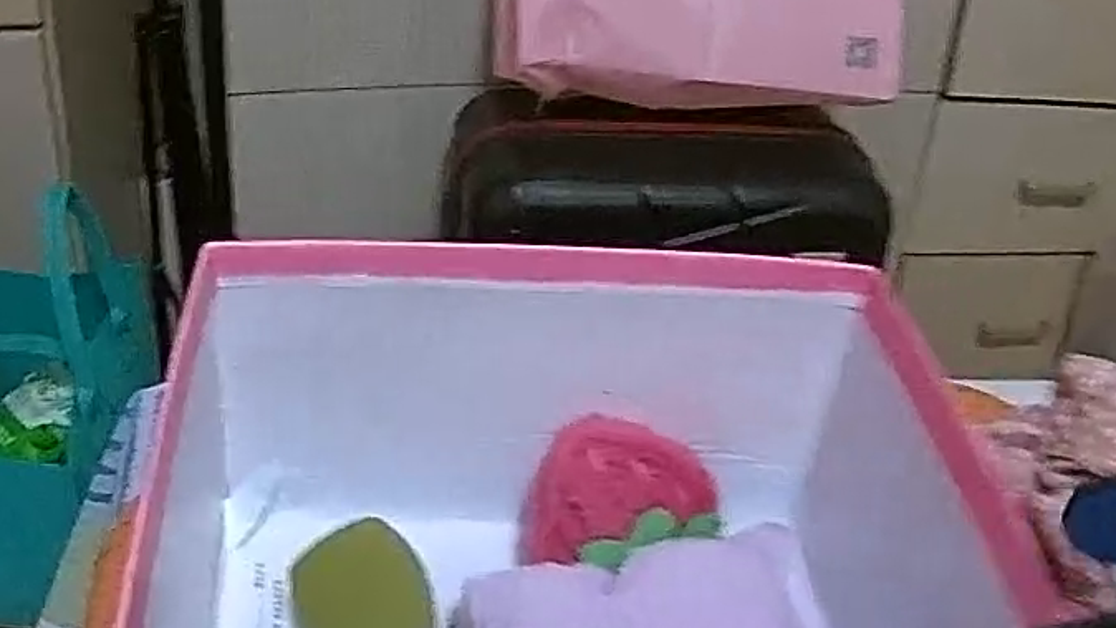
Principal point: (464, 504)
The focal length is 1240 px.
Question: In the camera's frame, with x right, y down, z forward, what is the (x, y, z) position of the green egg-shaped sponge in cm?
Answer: -2.8, 5.6, 35.0

